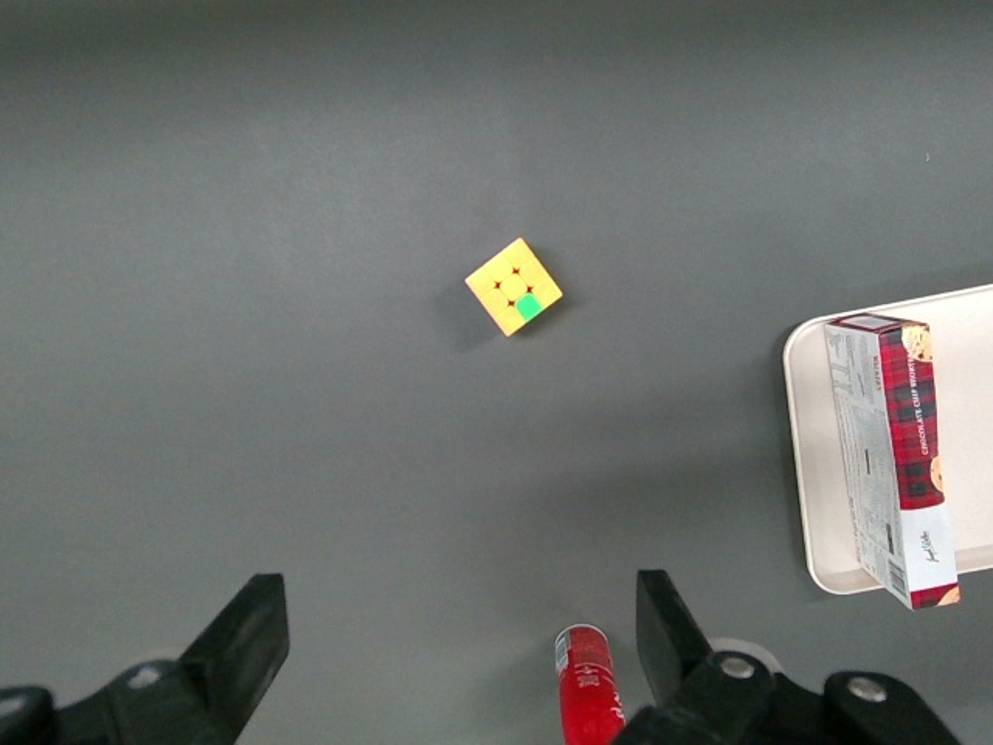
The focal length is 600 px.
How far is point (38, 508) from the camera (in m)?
0.55
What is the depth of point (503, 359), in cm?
53.6
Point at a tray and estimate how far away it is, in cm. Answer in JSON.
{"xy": [807, 466], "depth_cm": 55.3}
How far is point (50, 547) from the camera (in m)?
0.56
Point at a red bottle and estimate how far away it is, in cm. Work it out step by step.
Location: (587, 683)
Opposite edges: (559, 687), (615, 682)
Size in the image = sqrt((615 - 559)^2 + (687 - 682)^2) = 56 px
Real size ≈ 4.7 cm
Distance = focal length * real size / size in the image = 600 * 4.7 / 56 = 50.4 cm
